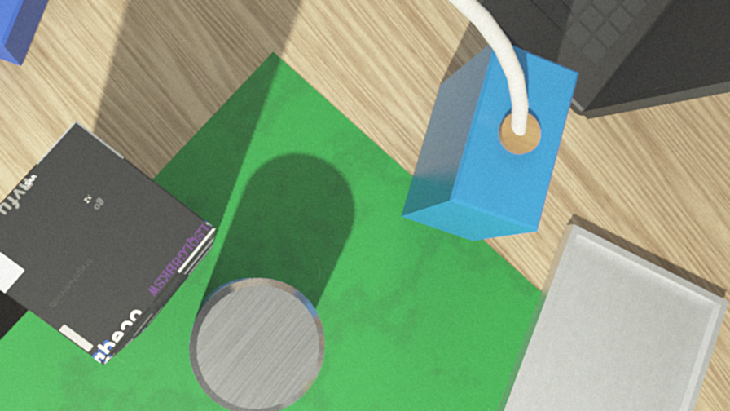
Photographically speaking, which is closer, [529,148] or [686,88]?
[529,148]

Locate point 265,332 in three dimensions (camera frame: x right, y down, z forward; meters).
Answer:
(-0.054, 0.069, 0.377)

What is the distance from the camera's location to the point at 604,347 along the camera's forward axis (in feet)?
1.766

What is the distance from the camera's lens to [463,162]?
0.415 metres

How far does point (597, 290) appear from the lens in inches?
21.34

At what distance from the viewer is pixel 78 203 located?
0.282 meters

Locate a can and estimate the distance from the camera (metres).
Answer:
[256,345], 0.375 metres

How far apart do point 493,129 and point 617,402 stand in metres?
0.259

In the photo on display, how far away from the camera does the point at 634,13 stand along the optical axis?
1.854 feet

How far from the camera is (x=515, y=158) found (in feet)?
1.384

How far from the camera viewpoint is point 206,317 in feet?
1.217

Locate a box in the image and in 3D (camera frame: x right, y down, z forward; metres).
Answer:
[96,244], at (-0.109, 0.016, 0.282)

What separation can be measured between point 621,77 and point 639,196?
99 mm

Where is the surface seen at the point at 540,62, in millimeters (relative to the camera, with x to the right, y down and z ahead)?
(110, -89, 432)

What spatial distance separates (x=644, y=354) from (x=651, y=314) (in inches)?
1.26

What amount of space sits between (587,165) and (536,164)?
0.151m

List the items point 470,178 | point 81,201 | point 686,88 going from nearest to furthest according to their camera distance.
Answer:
1. point 81,201
2. point 470,178
3. point 686,88

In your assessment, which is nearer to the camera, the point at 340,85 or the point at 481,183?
the point at 481,183

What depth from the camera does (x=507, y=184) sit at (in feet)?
1.375
